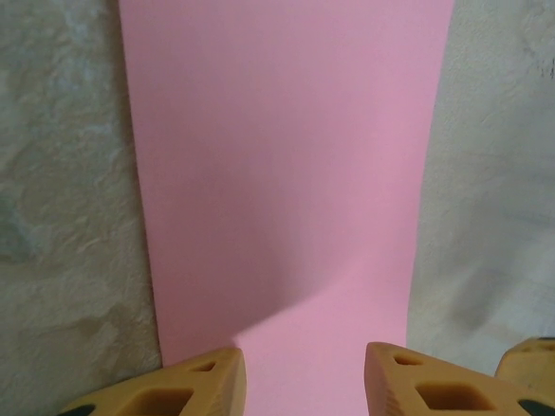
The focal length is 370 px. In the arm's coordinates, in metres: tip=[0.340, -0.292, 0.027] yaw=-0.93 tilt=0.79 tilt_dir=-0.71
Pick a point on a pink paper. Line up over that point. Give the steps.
Pink paper: at (284, 111)
Going straight down, the gripper lands at: (273, 341)
Offset right in the picture ≈ 0.003 m
Offset up in the picture ≈ 0.060 m
Picture right, in the arm's axes = (cos(yaw), sin(yaw)) = (cos(-0.93), sin(-0.93)) = (0.598, -0.802)
Picture up, in the arm's axes = (-sin(yaw), cos(yaw)) = (0.802, 0.598)
Move = offset right × picture right + offset up × picture up = 0.003 × (0.598, -0.802) + 0.060 × (0.802, 0.598) = (0.050, 0.033) m
New position = tip + move = (0.340, -0.292) + (0.050, 0.033) = (0.390, -0.259) m
Length of the move = √(0.050² + 0.033²) = 0.060 m
Lined up already (within 0.02 m)? 0.060 ≥ 0.02, so no
